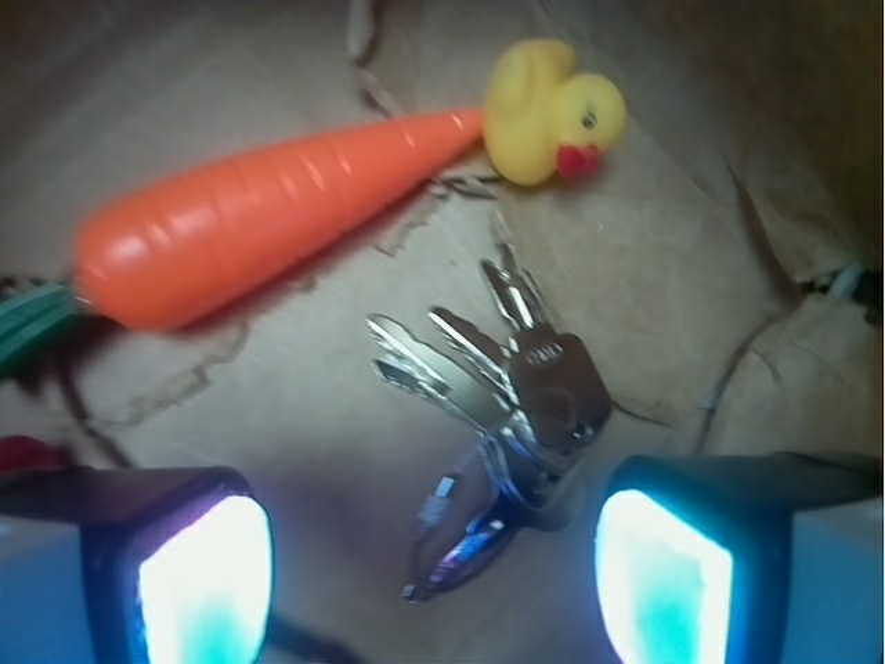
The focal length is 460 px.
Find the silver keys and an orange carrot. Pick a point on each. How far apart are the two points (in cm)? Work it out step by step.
Silver keys: at (505, 414), depth ≈ 11.1 cm
Orange carrot: at (263, 215), depth ≈ 9.0 cm
Gap across the image ≈ 6.7 cm
Depth gap = 11.1 − 9.0 = 2.1 cm
Total distance = √(gap across the image² + depth gap²) = √(6.7² + 2.1²) = 7.0 cm
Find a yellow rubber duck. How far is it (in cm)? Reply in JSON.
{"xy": [551, 112], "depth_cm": 9.5}
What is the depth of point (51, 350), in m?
0.10
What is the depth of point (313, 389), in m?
0.11
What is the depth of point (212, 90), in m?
0.11
